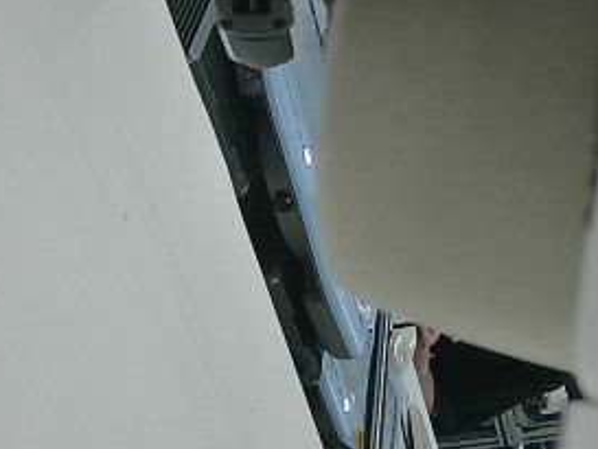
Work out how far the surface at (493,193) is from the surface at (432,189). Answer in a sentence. The surface at (493,193) and the surface at (432,189) sit about 0.3in from each other.
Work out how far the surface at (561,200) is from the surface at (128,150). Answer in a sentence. The surface at (561,200) and the surface at (128,150) sit about 16.6in from each other.
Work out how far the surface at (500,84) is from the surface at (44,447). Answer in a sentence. The surface at (500,84) and the surface at (44,447) sit about 13.0in from each other.
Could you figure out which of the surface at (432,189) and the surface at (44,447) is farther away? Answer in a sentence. Out of the surface at (432,189) and the surface at (44,447), the one further from the camera is the surface at (44,447).
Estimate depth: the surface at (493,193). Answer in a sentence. The distance between the lens and the surface at (493,193) is 3.9in.
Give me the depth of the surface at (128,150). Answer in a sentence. The distance between the lens and the surface at (128,150) is 19.7in.
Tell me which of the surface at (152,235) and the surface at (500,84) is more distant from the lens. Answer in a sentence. Of the pair the surface at (152,235) and the surface at (500,84), the one farther out is the surface at (152,235).
